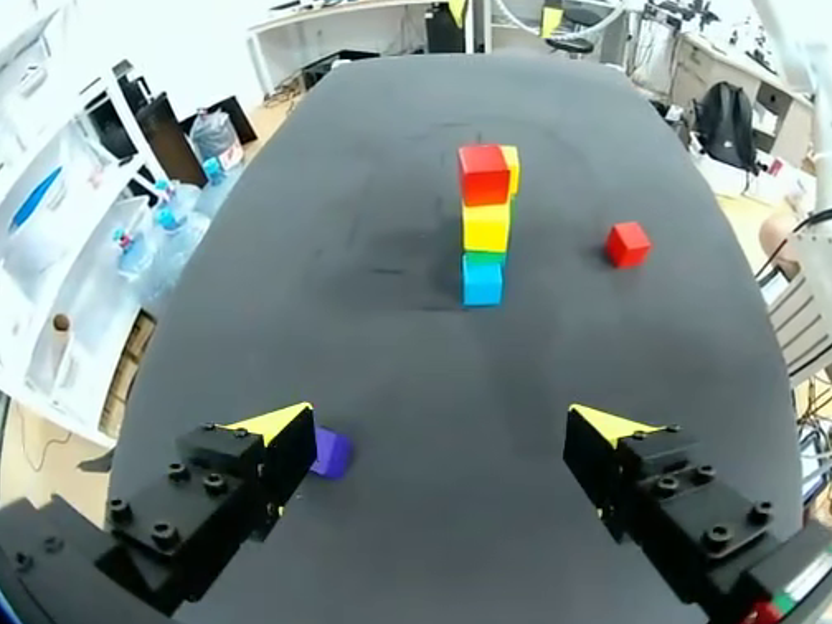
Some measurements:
**Do you know how wide the yellow cube at (486, 225) is? Give it in cm.**
3.1

**Between the top red cube at (482, 167) and the blue cube at (482, 276), which is at greater depth?**
blue cube

**What depth does the camera see the purple cube at (332, 448) at? Give it in cm.**
19.9

**If I drew a straight line from the purple cube at (332, 448) to the blue cube at (482, 276), how long would it be? Give it in cm.**
16.8

